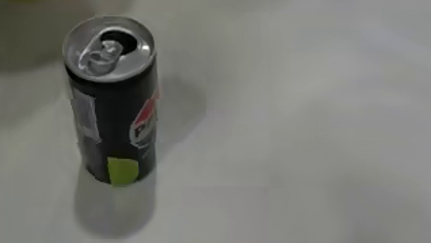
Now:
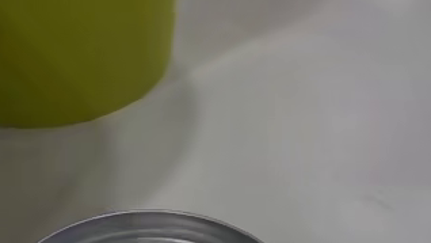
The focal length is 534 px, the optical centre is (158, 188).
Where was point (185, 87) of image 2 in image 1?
out of view
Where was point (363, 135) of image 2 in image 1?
out of view
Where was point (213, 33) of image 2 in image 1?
out of view
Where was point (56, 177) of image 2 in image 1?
[60, 21]
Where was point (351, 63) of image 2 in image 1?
out of view
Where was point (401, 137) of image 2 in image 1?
out of view
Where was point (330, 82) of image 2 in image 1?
out of view
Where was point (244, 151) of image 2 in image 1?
out of view
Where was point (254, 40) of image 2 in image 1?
out of view
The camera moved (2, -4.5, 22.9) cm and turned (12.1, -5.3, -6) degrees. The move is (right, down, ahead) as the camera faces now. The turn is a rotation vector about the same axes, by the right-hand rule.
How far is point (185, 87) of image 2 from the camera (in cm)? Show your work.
Same point in image 1: out of view, so can't triangulate
Depth by eye ≈ 31.9 cm
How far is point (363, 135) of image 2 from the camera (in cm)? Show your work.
Same point in image 1: out of view, so can't triangulate
Depth by eye ≈ 28.7 cm
